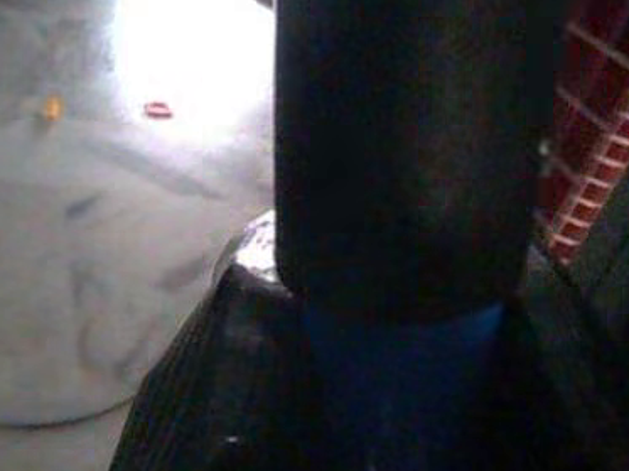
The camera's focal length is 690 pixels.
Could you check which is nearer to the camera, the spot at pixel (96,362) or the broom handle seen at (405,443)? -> The broom handle seen at (405,443).
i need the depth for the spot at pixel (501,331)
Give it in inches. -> 2.6 inches.
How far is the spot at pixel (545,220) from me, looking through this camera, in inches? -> 24.5 inches.
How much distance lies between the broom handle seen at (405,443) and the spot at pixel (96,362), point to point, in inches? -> 44.4 inches.
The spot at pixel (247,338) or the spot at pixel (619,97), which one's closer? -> The spot at pixel (247,338).
